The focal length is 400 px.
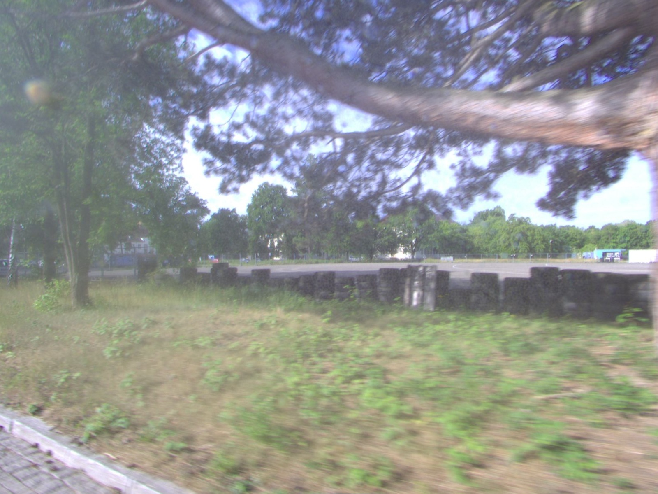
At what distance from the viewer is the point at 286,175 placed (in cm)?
1011

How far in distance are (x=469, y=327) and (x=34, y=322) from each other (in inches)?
315

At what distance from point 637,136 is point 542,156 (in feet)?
18.4

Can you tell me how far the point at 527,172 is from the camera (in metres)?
9.18

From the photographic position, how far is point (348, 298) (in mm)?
11463

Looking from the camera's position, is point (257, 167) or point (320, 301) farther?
point (320, 301)

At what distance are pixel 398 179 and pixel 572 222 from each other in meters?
4.28

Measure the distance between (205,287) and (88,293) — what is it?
3421 millimetres

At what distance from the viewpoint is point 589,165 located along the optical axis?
8.69m

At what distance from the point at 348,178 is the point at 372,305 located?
11.7 ft

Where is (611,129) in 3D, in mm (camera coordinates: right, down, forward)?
(2794, -1112, 3919)

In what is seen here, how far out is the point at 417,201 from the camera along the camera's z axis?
33.2 ft

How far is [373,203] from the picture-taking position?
9.34 m

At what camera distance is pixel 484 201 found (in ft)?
30.6

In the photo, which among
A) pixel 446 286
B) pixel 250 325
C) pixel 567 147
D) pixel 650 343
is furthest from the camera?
pixel 446 286

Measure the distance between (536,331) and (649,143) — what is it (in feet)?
11.7

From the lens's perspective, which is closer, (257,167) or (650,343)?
(650,343)

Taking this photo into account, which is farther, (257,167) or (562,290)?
(257,167)

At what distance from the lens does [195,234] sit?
48.7 ft

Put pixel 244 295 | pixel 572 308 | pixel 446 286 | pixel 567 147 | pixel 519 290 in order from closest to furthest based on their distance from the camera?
pixel 567 147 < pixel 572 308 < pixel 519 290 < pixel 446 286 < pixel 244 295

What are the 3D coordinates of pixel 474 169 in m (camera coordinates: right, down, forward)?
(3.35, -1.69, 9.18)

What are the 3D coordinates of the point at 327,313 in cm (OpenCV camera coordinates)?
(-2, 137, 862)

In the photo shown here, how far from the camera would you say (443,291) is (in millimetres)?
10389
